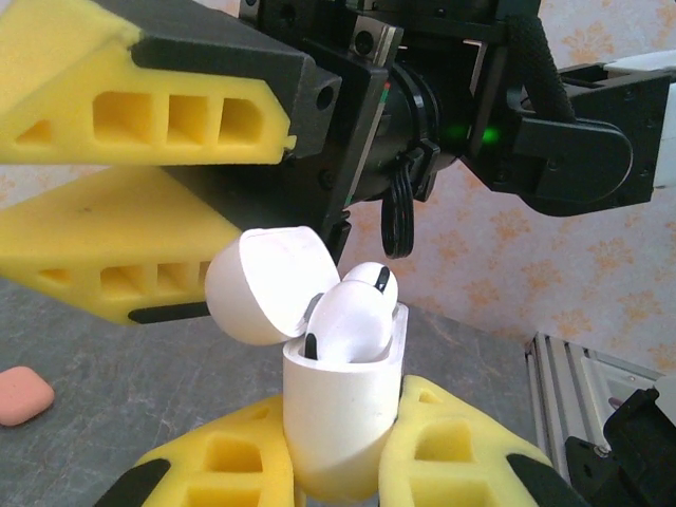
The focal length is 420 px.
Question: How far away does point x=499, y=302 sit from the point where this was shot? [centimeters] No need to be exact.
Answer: 67 centimeters

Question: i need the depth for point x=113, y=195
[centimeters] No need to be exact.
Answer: 11 centimeters

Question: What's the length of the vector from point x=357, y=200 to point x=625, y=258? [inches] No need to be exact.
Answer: 24 inches

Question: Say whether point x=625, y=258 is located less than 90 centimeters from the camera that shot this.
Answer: Yes

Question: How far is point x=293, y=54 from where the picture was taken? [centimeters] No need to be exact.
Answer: 8 centimeters

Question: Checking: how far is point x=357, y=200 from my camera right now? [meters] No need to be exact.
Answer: 0.14 meters

